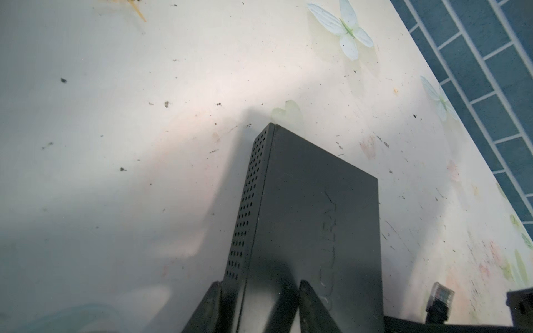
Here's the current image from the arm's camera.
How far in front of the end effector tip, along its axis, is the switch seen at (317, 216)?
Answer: 31 millimeters
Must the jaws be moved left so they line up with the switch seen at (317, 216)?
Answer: nope
